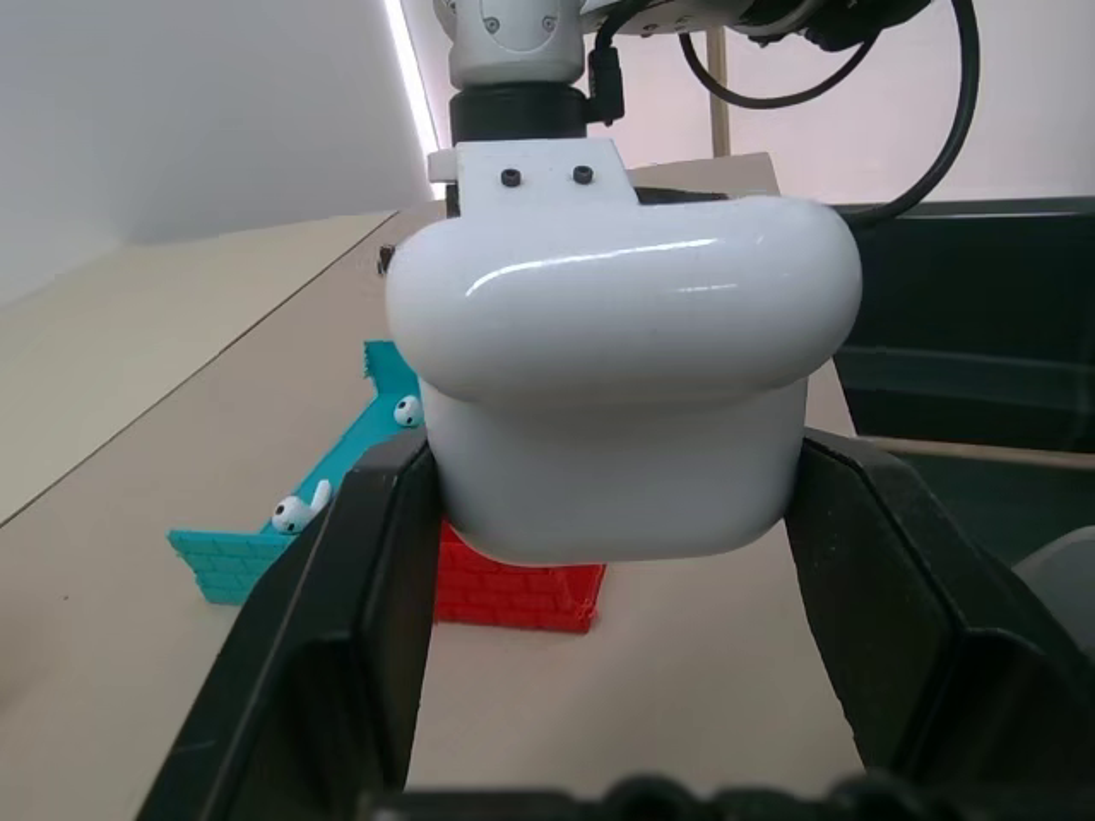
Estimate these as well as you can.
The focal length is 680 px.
Prompt: Looking at the rounded white plastic earbud case, how wide is it?
Response: 53 mm

